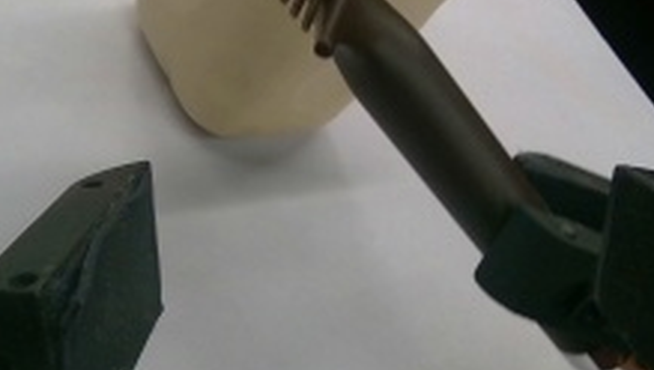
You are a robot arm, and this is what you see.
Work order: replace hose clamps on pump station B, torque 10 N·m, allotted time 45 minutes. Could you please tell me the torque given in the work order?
The torque given is 10 N·m.

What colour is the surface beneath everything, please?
White or pale grey

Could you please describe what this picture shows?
A dark brown tool with a long handle and ridged or toothed end rests against one of two dark gripper jaws, with a rounded beige object behind it on a pale surface.

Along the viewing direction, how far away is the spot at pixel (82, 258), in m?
0.073

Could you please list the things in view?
Brown-handled tool, beige rounded object, gripper jaws

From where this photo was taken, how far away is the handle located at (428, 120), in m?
0.133

